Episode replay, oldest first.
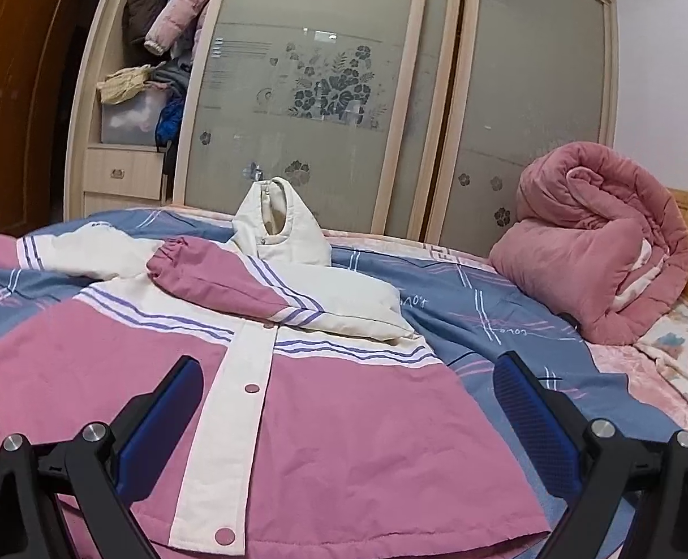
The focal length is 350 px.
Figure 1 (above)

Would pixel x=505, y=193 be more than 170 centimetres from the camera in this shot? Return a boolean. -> false
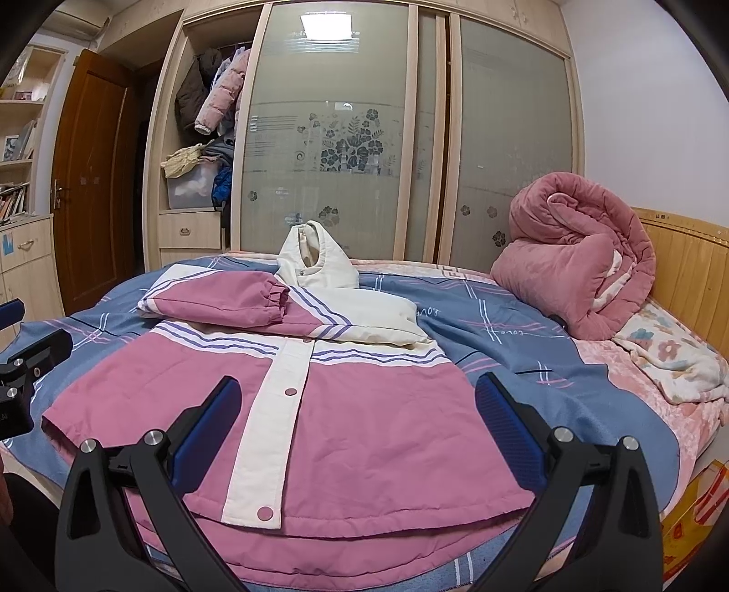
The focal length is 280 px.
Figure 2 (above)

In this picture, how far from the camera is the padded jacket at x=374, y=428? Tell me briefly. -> The depth of the padded jacket at x=374, y=428 is 28.3 centimetres.
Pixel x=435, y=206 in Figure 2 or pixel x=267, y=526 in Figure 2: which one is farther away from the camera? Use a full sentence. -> Given pixel x=435, y=206 in Figure 2 and pixel x=267, y=526 in Figure 2, the farther one from the lens is pixel x=435, y=206 in Figure 2.
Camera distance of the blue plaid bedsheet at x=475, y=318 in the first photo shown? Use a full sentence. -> Looking through the camera, the blue plaid bedsheet at x=475, y=318 in the first photo shown is about 66.3 centimetres away.
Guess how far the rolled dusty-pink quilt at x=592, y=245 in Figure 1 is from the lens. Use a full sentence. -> Looking through the camera, the rolled dusty-pink quilt at x=592, y=245 in Figure 1 is about 73.3 centimetres away.
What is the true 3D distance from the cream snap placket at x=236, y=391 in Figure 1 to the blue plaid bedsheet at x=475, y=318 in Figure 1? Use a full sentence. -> A straight line from the cream snap placket at x=236, y=391 in Figure 1 to the blue plaid bedsheet at x=475, y=318 in Figure 1 would be 50.3 centimetres long.
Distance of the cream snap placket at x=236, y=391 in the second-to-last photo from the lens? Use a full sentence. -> The scene depth at the cream snap placket at x=236, y=391 in the second-to-last photo is 32.6 centimetres.
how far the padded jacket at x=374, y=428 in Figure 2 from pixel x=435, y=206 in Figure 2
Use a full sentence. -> The Euclidean distance from the padded jacket at x=374, y=428 in Figure 2 to pixel x=435, y=206 in Figure 2 measures 117.9 centimetres.
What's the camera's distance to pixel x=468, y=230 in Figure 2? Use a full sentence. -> From where the picture was taken, pixel x=468, y=230 in Figure 2 is about 127.6 centimetres away.
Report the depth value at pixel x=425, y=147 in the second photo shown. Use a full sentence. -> By my estimate, pixel x=425, y=147 in the second photo shown is 116.4 centimetres from the camera.
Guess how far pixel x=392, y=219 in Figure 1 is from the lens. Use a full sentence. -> Looking through the camera, pixel x=392, y=219 in Figure 1 is about 134.3 centimetres away.
